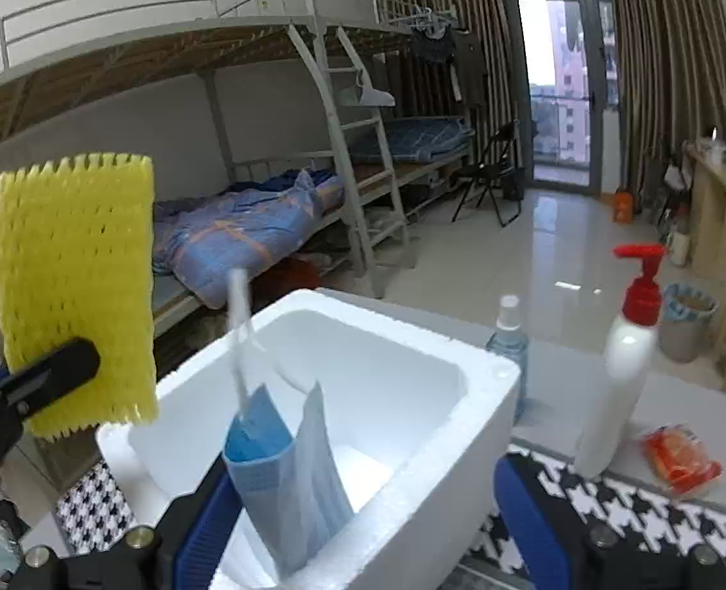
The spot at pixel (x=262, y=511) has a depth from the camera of 0.10 m.
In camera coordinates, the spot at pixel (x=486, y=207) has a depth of 3.16 m.
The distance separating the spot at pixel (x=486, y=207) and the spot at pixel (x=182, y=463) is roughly 3.28 m.
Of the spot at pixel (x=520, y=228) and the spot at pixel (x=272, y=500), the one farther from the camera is the spot at pixel (x=520, y=228).
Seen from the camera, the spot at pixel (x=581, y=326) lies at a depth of 1.62 m.
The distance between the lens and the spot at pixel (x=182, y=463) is 0.21 m.
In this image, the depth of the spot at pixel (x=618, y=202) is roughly 2.64 m.
